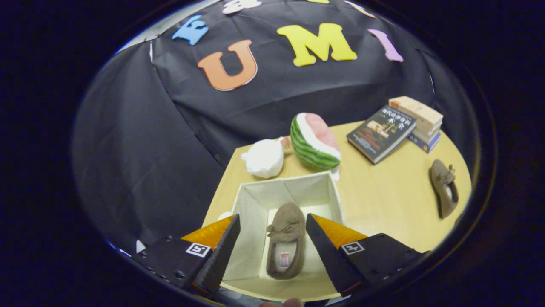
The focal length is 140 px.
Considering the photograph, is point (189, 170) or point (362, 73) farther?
point (189, 170)

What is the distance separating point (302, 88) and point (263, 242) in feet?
2.44

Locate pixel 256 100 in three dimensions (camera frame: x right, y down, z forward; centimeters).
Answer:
(-10.5, -33.7, 67.7)

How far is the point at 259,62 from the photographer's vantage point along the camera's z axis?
0.53 m

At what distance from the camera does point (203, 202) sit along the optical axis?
0.82 meters

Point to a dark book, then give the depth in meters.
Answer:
(381, 133), 0.379 meters

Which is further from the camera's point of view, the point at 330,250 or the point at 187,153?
the point at 187,153

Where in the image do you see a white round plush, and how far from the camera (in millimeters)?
[265,158], 456 millimeters

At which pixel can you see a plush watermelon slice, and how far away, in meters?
[315, 140], 0.394 meters

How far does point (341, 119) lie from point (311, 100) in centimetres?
21.1

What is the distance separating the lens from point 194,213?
730 mm

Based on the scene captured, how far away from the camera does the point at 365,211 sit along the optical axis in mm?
271

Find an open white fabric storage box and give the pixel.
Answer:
[256, 201]

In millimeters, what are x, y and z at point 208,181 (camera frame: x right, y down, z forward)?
(-490, 213, 894)

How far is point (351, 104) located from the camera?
612 millimetres

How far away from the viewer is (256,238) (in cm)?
27.6

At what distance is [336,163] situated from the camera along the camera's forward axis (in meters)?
0.38

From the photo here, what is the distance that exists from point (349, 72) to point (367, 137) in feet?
1.38

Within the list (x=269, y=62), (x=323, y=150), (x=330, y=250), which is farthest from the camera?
(x=269, y=62)

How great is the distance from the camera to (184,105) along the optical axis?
670 mm

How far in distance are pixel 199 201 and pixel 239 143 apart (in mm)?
547
